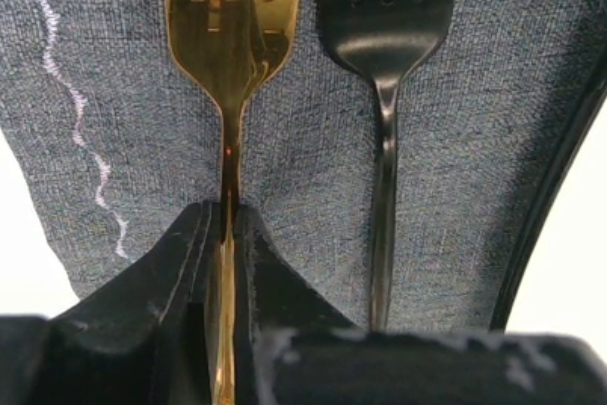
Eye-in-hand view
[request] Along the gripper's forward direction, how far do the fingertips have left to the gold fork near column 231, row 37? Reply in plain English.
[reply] The forward distance from the fingertips along the gripper's axis to the gold fork near column 231, row 37 is 0.8 centimeters.
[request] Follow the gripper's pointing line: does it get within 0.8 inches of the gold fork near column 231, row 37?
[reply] no
